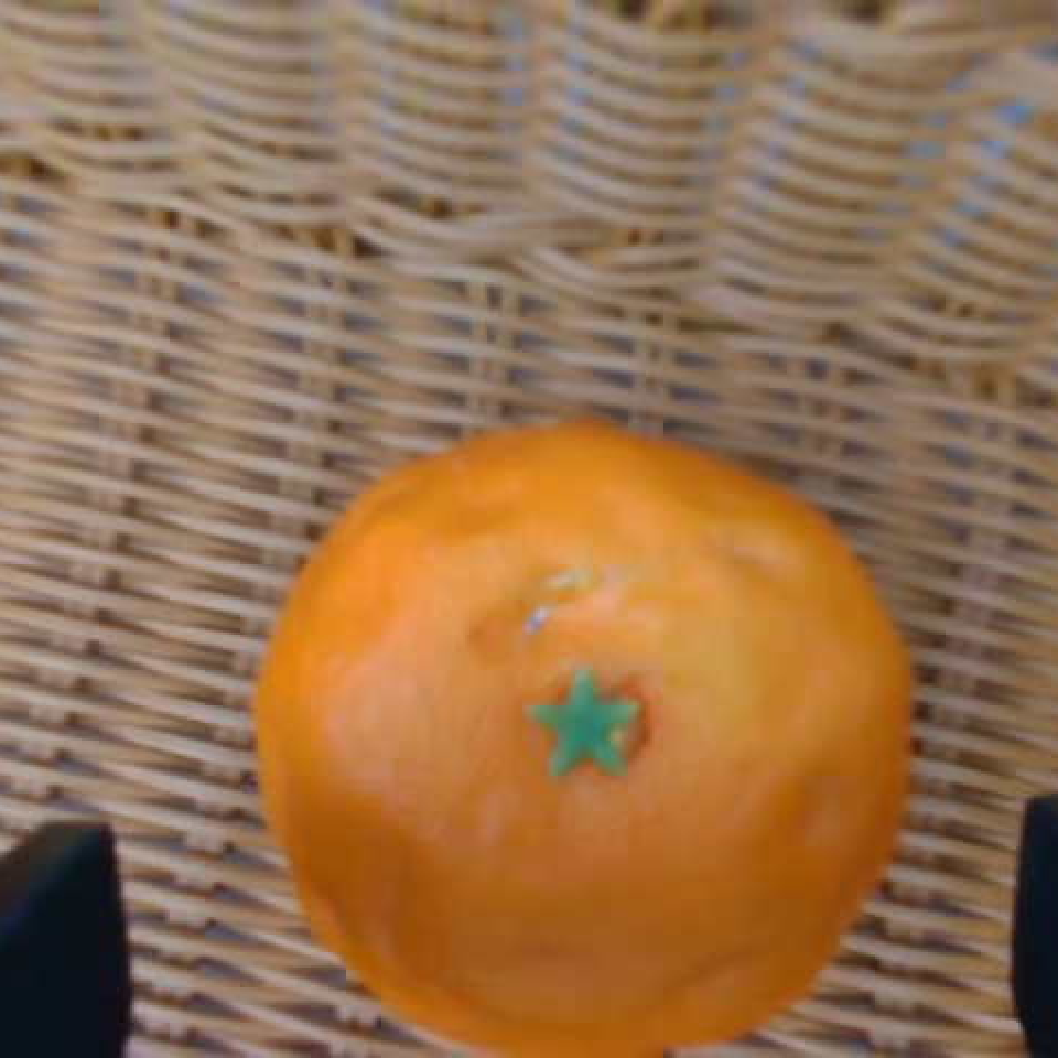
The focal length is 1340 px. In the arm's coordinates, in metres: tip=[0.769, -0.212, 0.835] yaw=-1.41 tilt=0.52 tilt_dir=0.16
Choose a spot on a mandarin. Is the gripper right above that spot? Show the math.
Mandarin: at (589, 739)
Spot straight below the gripper: (547, 852)
Error right in the picture ~ 0.005 m
Error up in the picture ~ 0.011 m
Picture right, in the arm's axes = (cos(yaw), sin(yaw)) = (cos(-1.41), sin(-1.41)) = (0.160, -0.987)
Picture up, in the arm's axes = (-sin(yaw), cos(yaw)) = (0.987, 0.160)
Move = error right * picture right + error up * picture up = 0.005 * (0.160, -0.987) + 0.011 * (0.987, 0.160) = (0.012, -0.003) m
Target = tip + move = (0.769, -0.212) + (0.012, -0.003) = (0.781, -0.215) m
Distance to move = sqrt(0.012**2 + (-0.003)**2) = 0.012 m
Lined up (within 0.02 m)? 0.012 < 0.02, so yes
